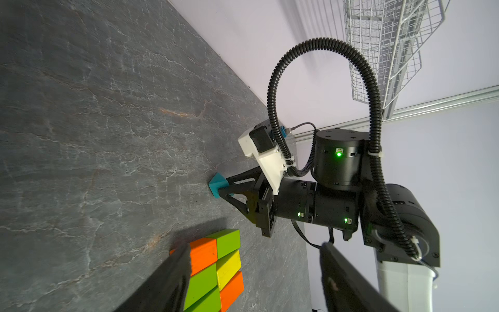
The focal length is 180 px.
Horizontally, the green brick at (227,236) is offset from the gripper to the left.
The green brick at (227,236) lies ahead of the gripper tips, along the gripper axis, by 0.139 m.
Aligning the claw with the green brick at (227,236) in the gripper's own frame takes 0.040 m to the left and 0.158 m down.
